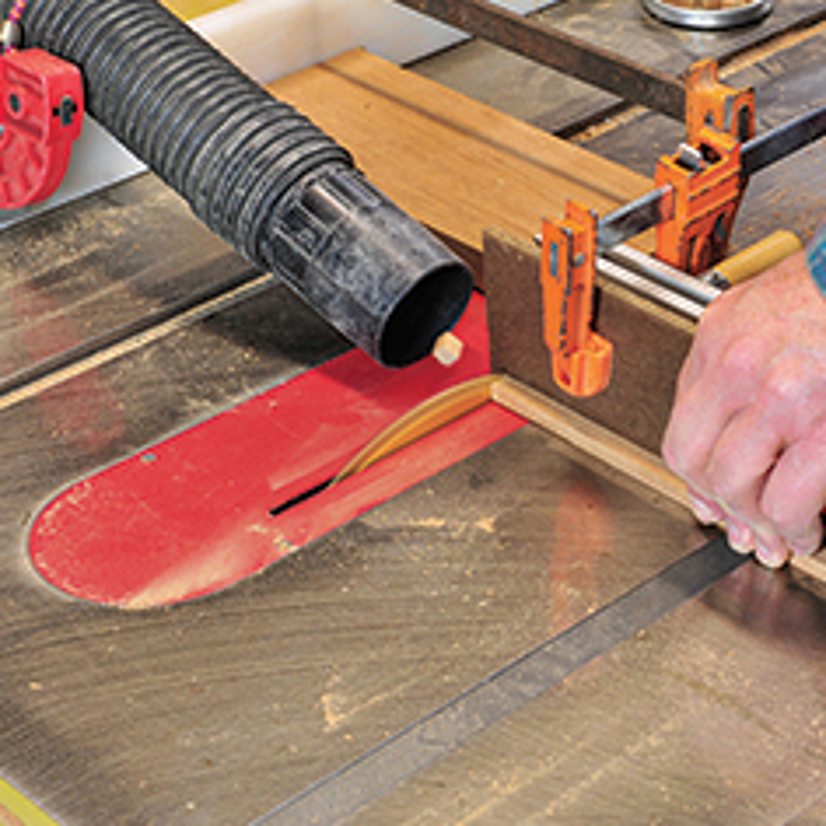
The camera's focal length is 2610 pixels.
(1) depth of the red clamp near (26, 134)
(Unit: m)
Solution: 1.334
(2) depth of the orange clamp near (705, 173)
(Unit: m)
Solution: 1.206
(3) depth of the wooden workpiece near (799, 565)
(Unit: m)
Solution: 1.153
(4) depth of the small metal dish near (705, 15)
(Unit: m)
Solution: 1.569
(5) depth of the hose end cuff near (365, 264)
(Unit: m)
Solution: 1.211
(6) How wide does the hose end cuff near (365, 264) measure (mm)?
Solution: 62
